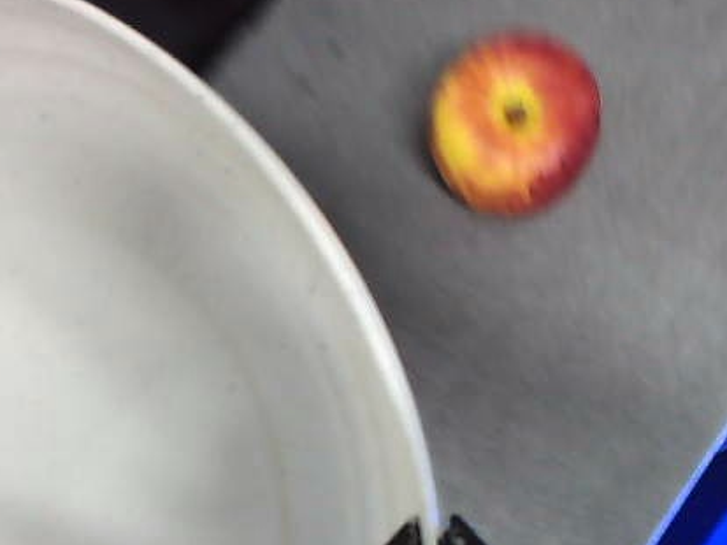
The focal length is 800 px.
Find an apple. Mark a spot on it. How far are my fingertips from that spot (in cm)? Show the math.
Where the fingertips would meet: at (434, 543), depth ~ 13.3 cm
Apple: at (517, 101), depth ~ 32.9 cm
Ahead = object depth - fingertip depth = 32.9 - 13.3 = 19.6 cm
Right of the fingertips ~ 3.4 cm
Down from the fingertips ~ -14.3 cm
Total distance = sqrt(ahead**2 + right**2 + down**2) = sqrt(19.6**2 + 3.4**2 + (-14.3)**2) = 24.5 cm
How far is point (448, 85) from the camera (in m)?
0.338
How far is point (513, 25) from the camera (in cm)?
38.8
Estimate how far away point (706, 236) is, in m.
0.356
